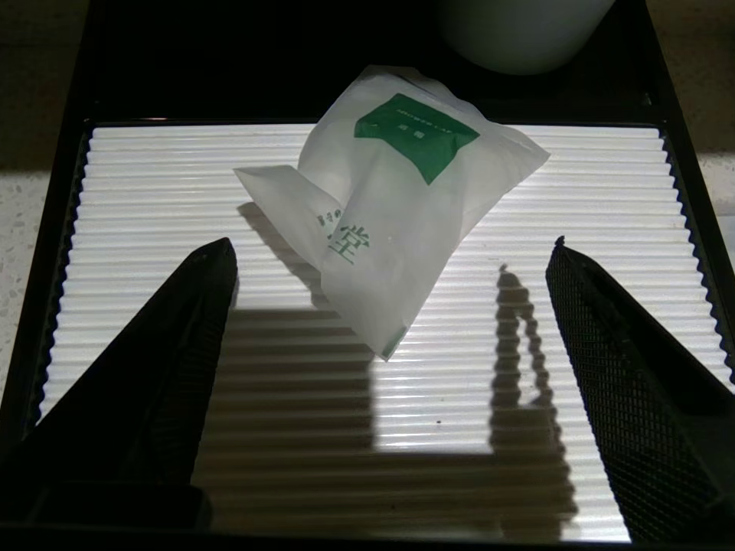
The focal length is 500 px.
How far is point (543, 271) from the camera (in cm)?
16.1
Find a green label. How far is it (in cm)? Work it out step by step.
Pixel: (428, 136)
Edges: (376, 108), (453, 158)
Size in the image = sqrt((453 - 376)**2 + (158 - 108)**2) = 92 px
Actual size ~ 2.7 cm
Depth = focal length * actual size / size in the image = 500 * 2.7 / 92 = 14.7 cm
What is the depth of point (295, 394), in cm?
14.0
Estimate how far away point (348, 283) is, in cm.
12.2
